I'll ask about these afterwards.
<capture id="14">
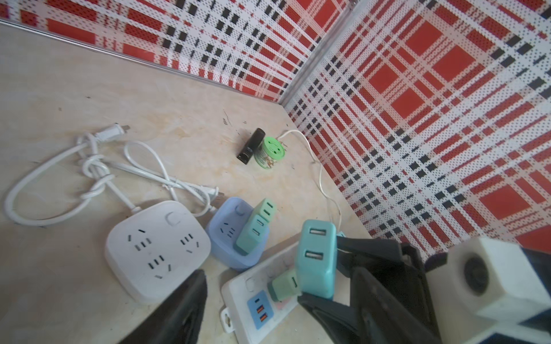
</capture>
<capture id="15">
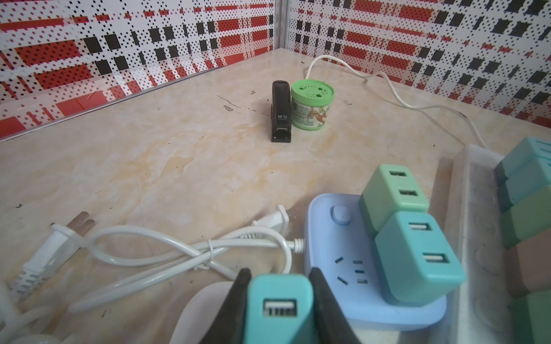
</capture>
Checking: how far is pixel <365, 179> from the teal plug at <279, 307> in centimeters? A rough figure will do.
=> 21
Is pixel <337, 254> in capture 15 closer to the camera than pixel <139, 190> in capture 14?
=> Yes.
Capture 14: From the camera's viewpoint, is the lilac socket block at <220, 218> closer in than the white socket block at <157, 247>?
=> No.
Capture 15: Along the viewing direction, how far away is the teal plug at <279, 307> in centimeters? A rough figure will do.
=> 7
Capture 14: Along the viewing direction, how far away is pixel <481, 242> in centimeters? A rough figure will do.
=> 11
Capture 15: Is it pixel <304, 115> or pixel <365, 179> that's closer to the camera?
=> pixel <365, 179>
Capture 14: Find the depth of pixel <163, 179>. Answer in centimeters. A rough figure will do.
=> 29
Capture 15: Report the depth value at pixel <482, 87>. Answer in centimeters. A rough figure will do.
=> 46
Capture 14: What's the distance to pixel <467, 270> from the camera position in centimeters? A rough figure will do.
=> 11
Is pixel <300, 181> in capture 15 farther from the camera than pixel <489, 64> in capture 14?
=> No.
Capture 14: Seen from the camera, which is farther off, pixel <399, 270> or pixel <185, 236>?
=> pixel <185, 236>
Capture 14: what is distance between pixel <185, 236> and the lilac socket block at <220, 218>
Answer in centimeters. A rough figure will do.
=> 6
